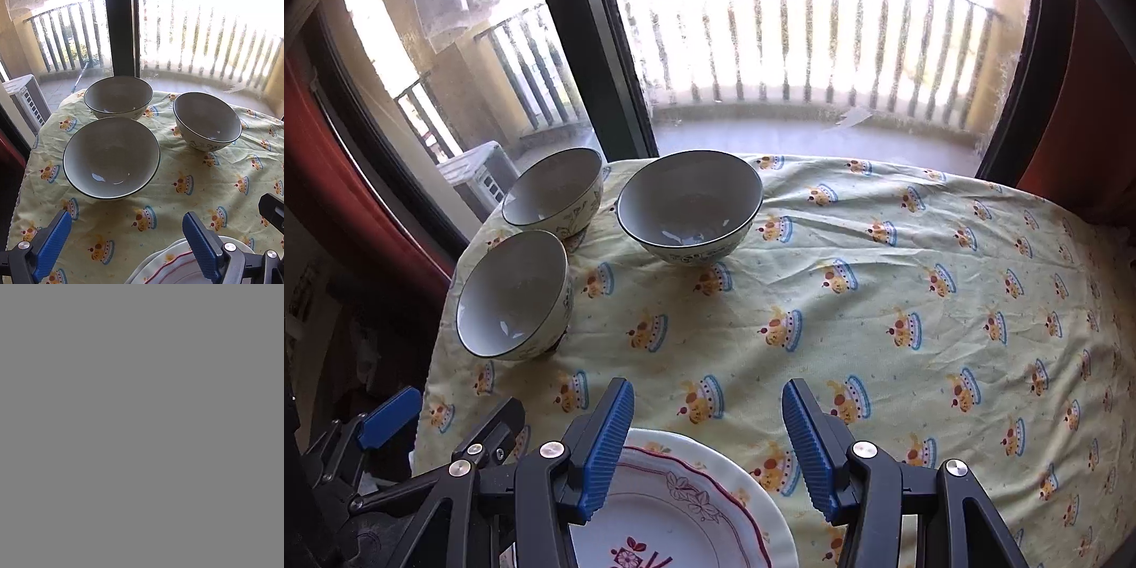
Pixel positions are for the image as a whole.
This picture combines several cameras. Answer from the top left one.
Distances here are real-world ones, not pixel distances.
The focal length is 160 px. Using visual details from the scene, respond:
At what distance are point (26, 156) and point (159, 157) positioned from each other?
4.071 ft

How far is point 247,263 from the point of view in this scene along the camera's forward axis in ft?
0.174

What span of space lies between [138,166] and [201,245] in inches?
6.48

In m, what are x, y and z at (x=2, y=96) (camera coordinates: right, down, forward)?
(-0.861, -0.340, 0.734)

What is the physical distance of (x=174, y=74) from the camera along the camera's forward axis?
1904mm

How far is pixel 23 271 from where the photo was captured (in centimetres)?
3.9

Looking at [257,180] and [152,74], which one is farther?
[152,74]

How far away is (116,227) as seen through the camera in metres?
0.208

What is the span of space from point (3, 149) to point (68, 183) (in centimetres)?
71.3

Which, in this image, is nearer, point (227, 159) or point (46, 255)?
point (46, 255)

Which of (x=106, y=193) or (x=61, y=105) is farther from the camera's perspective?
(x=61, y=105)

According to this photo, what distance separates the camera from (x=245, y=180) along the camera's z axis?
0.258 m

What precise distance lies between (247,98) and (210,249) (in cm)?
224.7

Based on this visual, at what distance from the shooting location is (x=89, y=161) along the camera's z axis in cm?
22.9

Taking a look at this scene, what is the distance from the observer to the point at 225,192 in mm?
245

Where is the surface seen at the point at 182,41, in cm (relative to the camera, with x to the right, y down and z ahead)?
(48.3, -116.1, 159.3)

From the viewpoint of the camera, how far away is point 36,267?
48 mm
